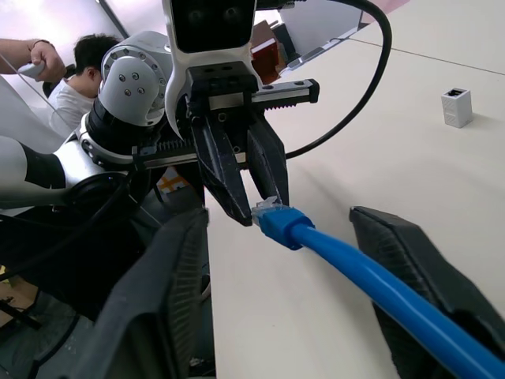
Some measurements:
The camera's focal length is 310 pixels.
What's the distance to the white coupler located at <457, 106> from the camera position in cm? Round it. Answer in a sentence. The scene depth at the white coupler located at <457, 106> is 30 cm.
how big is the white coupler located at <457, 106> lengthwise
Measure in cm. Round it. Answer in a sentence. The span of the white coupler located at <457, 106> along its longest direction is 4 cm.
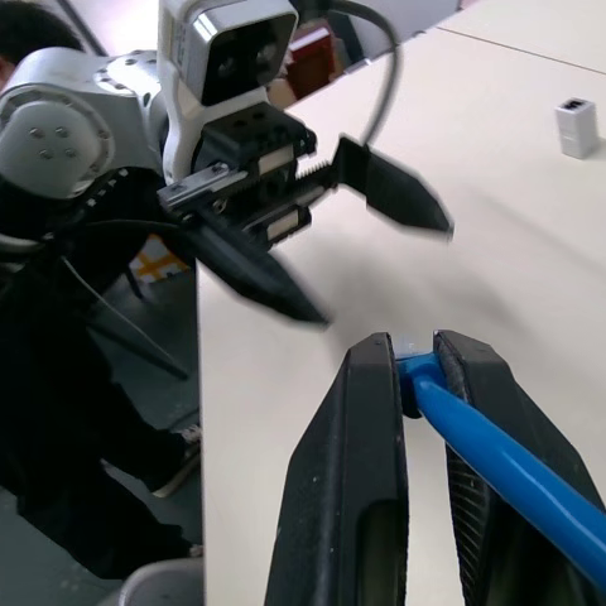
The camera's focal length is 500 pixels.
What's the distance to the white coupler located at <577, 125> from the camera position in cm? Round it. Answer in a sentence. The scene depth at the white coupler located at <577, 125> is 32 cm.
